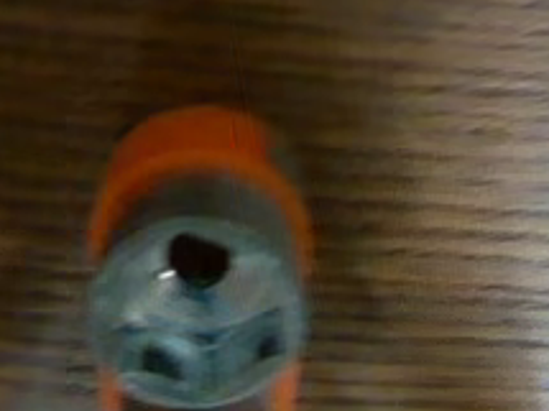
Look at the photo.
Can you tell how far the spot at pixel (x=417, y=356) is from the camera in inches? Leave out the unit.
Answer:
3.4
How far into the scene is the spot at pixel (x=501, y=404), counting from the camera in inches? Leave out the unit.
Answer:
3.5
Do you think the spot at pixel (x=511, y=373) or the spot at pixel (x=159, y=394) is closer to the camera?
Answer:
spot at pixel (x=159, y=394)
